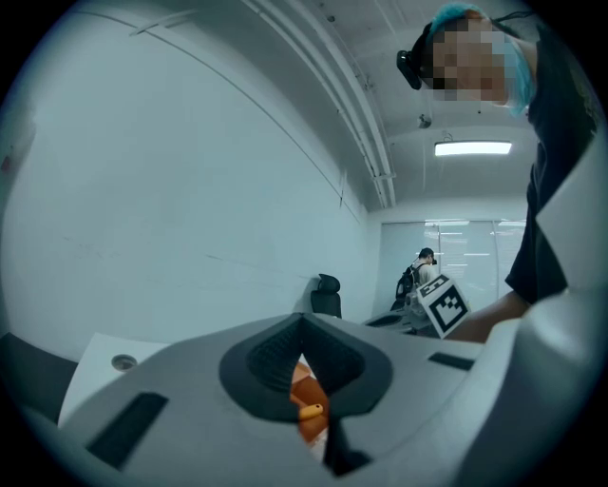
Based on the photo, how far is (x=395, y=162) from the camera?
8.082 feet

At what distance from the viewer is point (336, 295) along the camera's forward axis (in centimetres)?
142.4

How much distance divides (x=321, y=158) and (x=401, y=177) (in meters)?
2.28

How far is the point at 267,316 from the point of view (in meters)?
0.90

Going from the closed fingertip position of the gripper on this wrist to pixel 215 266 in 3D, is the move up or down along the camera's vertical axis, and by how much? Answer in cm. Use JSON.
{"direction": "down", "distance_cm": 6.2}

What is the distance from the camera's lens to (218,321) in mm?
641

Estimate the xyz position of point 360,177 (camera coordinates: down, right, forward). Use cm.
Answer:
(-132.0, 113.5, 258.6)

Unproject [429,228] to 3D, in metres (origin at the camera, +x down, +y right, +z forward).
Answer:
(-0.273, 2.279, 2.085)

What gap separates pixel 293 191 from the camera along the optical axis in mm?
1105

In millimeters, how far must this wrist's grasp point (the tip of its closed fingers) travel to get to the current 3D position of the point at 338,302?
1457

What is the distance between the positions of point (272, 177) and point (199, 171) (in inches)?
19.03

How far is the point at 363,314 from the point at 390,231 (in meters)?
1.62

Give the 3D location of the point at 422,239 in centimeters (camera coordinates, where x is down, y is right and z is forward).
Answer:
(-8.3, 211.8, 212.7)

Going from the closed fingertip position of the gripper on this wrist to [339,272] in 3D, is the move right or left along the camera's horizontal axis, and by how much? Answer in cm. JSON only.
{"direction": "right", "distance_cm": 44.7}

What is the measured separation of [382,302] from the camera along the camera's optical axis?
2215mm

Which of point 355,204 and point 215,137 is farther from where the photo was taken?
point 355,204

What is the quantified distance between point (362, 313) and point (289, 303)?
1.87m

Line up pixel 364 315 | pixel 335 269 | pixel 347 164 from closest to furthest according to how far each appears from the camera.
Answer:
pixel 335 269
pixel 347 164
pixel 364 315

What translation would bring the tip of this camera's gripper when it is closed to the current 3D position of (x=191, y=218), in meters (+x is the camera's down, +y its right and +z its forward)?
(-0.173, -0.528, 0.455)

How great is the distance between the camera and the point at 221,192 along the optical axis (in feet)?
2.22

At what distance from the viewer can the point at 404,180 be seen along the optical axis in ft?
8.35

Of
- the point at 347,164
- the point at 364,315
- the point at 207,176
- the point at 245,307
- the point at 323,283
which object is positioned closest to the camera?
the point at 207,176

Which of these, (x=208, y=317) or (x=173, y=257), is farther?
(x=208, y=317)

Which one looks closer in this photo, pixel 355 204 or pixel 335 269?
pixel 335 269

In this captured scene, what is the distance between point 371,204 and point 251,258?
2819mm

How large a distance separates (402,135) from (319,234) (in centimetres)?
230.8

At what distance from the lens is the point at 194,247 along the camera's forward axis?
0.58 m
